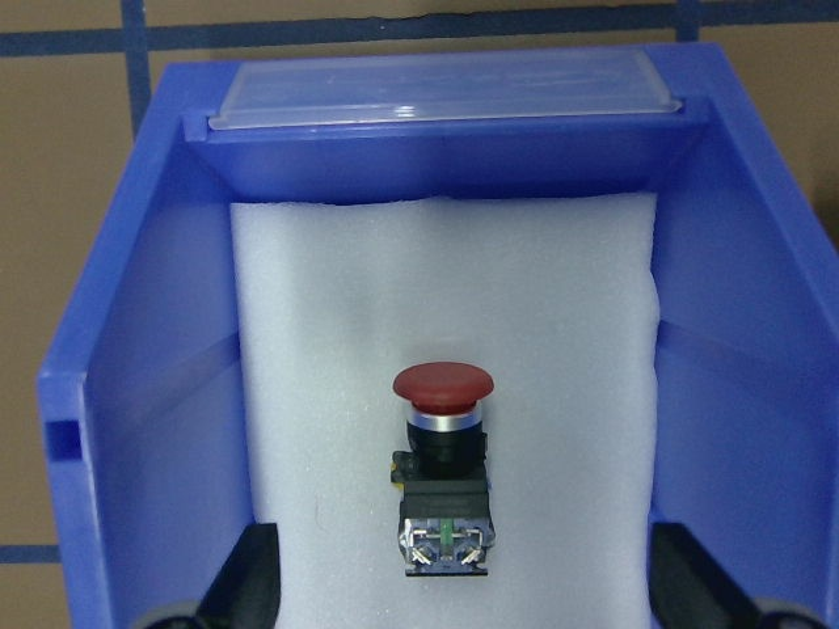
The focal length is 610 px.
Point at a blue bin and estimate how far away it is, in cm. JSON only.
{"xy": [140, 380], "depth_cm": 17.4}
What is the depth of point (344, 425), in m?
0.256
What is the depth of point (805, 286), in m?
0.158
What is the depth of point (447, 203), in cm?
24.2
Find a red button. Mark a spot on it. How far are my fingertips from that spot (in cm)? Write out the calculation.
Where the fingertips would meet: at (470, 534), depth: about 16.0 cm
Red button: at (438, 387), depth: about 22.1 cm
Forward = object depth - fingertip depth = 22.1 - 16.0 = 6.1 cm
Right of the fingertips: about -0.7 cm
Down from the fingertips: about -3.2 cm
Straight-line distance = sqrt(forward^2 + right^2 + down^2) = sqrt(6.1^2 + (-0.7)^2 + (-3.2)^2) = 6.9 cm
